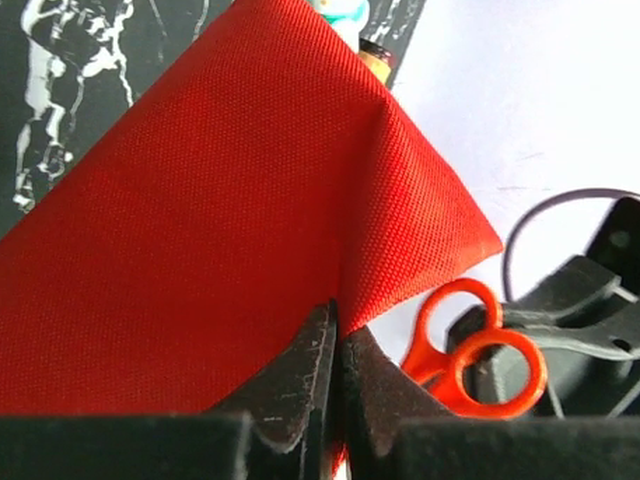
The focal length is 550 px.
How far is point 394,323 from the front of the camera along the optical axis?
0.83 m

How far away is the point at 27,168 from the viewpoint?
237 millimetres

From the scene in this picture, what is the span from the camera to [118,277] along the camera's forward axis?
0.16 metres

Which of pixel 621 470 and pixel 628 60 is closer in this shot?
pixel 621 470

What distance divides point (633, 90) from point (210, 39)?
2.034ft

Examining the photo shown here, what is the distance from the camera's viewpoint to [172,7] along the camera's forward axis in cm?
27.2

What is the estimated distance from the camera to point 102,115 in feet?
0.86

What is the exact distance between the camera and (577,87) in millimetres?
651

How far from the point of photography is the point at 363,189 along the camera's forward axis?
14.6cm

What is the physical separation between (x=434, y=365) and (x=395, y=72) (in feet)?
1.93

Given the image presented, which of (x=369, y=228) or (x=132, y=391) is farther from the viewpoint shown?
(x=132, y=391)

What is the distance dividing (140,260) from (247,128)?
0.05 meters

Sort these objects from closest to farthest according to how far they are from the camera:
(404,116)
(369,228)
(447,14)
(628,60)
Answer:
(369,228) < (404,116) < (628,60) < (447,14)

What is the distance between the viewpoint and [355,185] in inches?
5.99

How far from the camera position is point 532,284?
72.4 centimetres

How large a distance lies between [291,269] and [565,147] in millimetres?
615

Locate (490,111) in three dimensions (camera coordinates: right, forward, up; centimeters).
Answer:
(21.9, 69.4, 16.5)

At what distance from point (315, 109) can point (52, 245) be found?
0.286 ft

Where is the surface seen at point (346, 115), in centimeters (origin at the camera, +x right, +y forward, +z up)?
(0.8, 16.0, 3.6)

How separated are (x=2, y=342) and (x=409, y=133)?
0.438 feet

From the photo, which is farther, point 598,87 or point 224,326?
point 598,87

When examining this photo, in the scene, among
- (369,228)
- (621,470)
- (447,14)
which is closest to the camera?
(621,470)

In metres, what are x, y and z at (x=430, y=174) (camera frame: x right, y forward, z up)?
(0.030, 0.150, 0.018)
